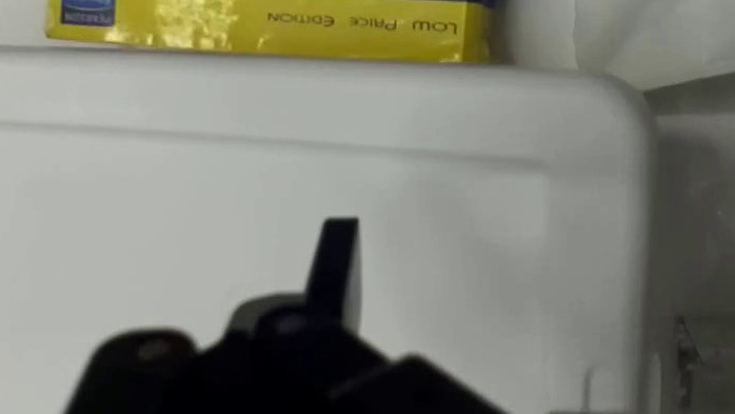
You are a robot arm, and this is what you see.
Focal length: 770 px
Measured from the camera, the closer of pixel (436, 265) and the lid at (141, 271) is pixel (436, 265).
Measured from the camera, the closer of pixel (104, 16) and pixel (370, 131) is pixel (370, 131).
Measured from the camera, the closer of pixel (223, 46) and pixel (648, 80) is pixel (648, 80).
